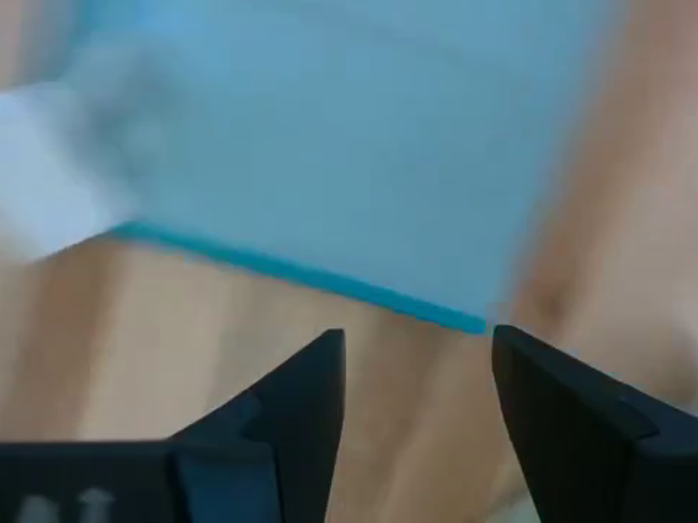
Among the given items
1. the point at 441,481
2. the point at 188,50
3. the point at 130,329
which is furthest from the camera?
the point at 441,481

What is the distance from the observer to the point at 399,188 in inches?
6.97

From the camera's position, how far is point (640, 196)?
0.593 feet

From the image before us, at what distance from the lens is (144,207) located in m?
0.176

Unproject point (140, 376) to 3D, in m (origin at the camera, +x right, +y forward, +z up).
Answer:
(-0.083, 0.190, -0.046)

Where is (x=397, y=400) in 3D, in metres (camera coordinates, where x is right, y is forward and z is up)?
(0.021, 0.197, -0.058)

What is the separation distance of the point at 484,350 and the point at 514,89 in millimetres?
103

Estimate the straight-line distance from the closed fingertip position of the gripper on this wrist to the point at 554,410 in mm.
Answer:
39

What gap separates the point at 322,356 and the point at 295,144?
0.342 ft

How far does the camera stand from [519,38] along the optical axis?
6.55 inches

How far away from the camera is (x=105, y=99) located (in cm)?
16.7

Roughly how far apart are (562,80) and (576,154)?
1.10 inches

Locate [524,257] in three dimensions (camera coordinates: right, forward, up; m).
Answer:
(0.070, 0.185, 0.001)

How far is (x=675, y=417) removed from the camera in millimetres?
61

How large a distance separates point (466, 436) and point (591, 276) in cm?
8.6

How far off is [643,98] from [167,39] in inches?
6.85

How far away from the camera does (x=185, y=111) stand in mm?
169

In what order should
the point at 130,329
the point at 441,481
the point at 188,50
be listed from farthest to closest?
the point at 441,481 → the point at 130,329 → the point at 188,50

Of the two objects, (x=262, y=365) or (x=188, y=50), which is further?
(x=262, y=365)

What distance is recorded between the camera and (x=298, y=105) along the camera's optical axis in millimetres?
169

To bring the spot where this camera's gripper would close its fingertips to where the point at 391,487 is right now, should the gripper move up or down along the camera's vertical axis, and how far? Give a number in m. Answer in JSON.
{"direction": "down", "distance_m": 0.080}

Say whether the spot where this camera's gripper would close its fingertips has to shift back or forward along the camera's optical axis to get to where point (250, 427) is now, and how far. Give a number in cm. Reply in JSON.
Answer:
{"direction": "back", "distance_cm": 4.6}

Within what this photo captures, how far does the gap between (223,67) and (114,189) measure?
5.9 cm

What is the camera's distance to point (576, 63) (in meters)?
0.169

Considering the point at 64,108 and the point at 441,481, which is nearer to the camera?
the point at 64,108

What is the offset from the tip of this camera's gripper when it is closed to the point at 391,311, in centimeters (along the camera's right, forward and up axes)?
(0.1, 7.9, 0.0)

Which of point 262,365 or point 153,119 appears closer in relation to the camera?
point 153,119
